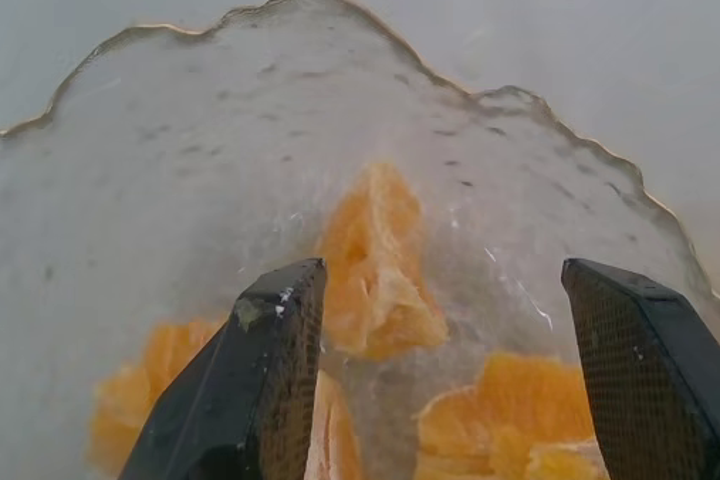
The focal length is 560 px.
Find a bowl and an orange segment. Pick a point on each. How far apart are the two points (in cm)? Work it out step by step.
Bowl: at (186, 164), depth ≈ 16.7 cm
Orange segment: at (382, 313), depth ≈ 14.6 cm
Offset across the image ≈ 7.2 cm
Depth offset = 16.7 - 14.6 = 2.1 cm
Distance = sqrt(offset across the image^2 + depth offset^2) = sqrt(7.2^2 + 2.1^2) = 7.5 cm
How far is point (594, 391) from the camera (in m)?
0.094
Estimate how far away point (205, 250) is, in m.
0.165
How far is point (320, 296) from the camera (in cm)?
10.3
